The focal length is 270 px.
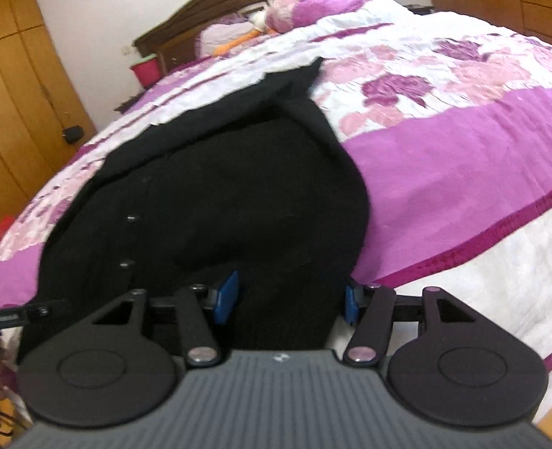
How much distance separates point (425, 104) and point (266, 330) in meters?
0.249

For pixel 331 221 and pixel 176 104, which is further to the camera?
pixel 176 104

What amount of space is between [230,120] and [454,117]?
9.86 inches

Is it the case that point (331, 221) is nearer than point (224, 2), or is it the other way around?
point (331, 221)

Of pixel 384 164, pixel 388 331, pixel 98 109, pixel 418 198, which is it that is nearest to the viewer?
pixel 388 331

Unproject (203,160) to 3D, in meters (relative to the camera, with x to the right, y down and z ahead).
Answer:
(-0.075, -0.066, 0.270)

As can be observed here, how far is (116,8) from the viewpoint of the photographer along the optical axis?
5.054ft

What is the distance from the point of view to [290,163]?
21.9 centimetres

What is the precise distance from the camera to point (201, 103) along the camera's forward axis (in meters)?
0.494

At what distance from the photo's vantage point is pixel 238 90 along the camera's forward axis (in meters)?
0.455

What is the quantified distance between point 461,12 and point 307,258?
2.286m

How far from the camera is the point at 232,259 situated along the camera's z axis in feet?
0.600

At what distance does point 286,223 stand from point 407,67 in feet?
0.991

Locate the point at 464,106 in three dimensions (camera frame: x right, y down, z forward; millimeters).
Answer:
(188, -115, 204)

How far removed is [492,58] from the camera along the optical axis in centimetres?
26.3

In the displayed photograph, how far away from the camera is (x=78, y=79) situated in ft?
6.454

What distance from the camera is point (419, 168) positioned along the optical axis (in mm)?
174

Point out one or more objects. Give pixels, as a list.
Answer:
- soft toy (260, 21)
- wooden wardrobe (19, 105)
